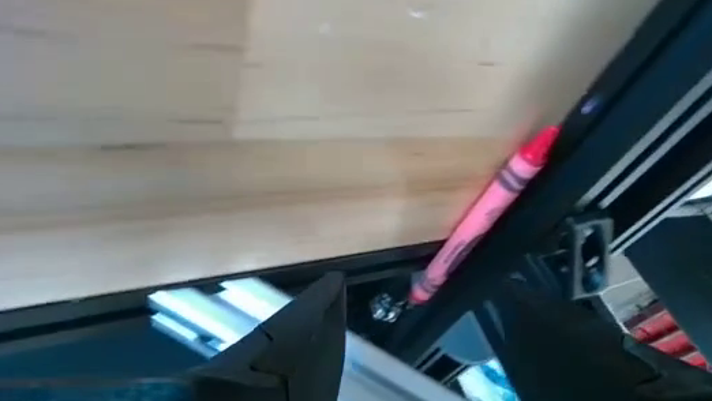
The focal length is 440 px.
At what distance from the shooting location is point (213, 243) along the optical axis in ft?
0.39

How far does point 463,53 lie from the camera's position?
93 mm

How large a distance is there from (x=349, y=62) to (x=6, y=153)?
0.06 metres

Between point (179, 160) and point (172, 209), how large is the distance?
16 mm

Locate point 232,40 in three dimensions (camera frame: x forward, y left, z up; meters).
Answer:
(0.073, 0.019, 0.025)

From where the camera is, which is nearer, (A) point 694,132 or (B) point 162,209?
(B) point 162,209

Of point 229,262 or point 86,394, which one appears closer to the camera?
point 86,394

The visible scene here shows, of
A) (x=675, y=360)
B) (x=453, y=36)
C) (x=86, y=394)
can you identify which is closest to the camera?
(x=86, y=394)

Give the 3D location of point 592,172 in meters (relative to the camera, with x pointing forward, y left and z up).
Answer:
(0.123, -0.068, 0.008)

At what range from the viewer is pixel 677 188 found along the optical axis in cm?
14.2

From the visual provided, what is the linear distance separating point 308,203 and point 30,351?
0.08m

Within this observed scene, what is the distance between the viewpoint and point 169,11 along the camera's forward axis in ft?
0.22

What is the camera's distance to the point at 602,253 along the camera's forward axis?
5.26 inches

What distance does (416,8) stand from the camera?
3.14 inches

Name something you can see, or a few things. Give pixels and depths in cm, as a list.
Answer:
- black frame rail (630, 135): 11.3 cm
- red-pink crayon (486, 218): 14.6 cm

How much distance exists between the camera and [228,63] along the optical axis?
0.08 metres

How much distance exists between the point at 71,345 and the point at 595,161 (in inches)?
5.98

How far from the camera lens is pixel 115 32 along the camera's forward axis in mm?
67
